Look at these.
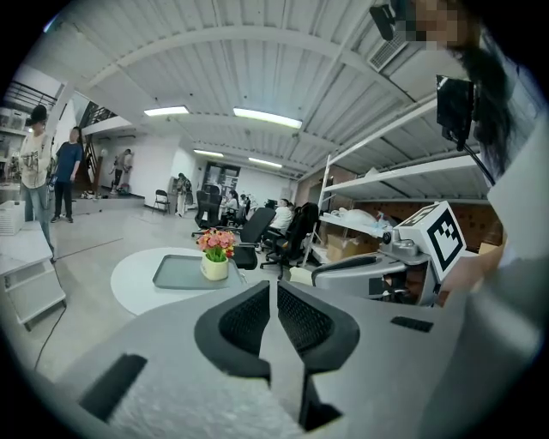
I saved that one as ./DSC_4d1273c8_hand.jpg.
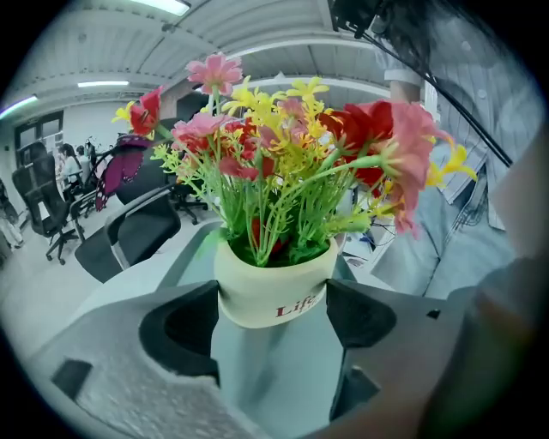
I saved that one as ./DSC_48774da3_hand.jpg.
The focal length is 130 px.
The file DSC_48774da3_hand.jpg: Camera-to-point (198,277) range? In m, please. It's roughly 0.14 m from the lens.
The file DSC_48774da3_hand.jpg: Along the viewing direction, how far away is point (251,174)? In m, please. 0.06 m from the camera.
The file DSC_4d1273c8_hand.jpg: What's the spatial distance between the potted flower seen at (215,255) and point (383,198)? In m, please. Roughly 1.85 m in a straight line.
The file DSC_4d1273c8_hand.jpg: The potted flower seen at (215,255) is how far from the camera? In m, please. Its depth is about 0.47 m.
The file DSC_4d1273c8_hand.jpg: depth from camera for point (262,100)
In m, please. Depth: 1.89 m.
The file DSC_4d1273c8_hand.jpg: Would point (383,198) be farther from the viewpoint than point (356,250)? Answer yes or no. yes
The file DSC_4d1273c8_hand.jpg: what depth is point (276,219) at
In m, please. About 2.85 m from the camera.
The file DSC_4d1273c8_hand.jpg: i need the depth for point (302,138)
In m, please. Roughly 2.72 m.
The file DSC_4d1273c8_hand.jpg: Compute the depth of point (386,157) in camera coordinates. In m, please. Point (386,157) sits about 1.11 m away.
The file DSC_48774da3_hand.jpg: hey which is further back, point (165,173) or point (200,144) Point (165,173) sits farther back.
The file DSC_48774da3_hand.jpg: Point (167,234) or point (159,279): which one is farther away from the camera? It's point (167,234).
